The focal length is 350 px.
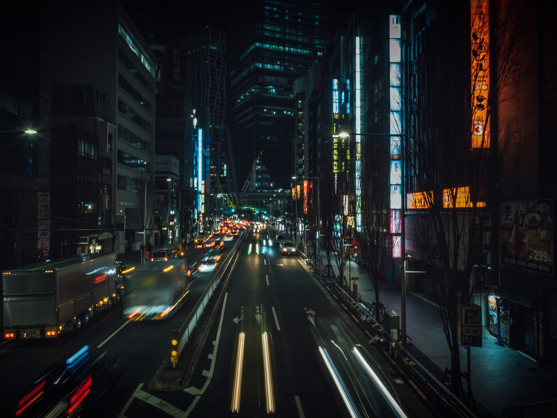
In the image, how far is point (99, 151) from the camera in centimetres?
4521

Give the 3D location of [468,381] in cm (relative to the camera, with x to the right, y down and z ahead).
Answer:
(479, 436, 896)

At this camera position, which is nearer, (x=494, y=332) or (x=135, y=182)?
(x=494, y=332)

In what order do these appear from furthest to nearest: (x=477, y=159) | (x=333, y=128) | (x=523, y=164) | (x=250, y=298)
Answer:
(x=333, y=128) > (x=250, y=298) > (x=523, y=164) > (x=477, y=159)

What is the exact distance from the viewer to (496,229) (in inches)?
327

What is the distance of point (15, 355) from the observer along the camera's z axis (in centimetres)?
1333

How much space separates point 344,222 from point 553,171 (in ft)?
40.3

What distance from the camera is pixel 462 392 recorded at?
939 cm

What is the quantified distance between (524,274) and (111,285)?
2043 centimetres

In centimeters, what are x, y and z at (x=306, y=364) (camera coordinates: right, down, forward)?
(99, 551, 1252)

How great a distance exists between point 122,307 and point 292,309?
10.1m

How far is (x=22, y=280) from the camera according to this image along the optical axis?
1366 centimetres

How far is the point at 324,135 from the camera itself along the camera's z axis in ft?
199

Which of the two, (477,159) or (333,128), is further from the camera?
(333,128)

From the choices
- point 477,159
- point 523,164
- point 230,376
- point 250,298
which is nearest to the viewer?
point 477,159

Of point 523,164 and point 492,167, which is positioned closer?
point 492,167

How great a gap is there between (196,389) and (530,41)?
16.9 m

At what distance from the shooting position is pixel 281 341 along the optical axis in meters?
15.1

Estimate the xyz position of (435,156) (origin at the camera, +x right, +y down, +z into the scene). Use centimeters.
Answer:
(433, -146, 984)

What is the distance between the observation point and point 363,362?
41.4 ft

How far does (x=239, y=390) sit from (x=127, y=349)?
591 centimetres

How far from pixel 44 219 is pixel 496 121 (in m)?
31.5

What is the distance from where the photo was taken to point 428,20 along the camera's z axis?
21606 mm
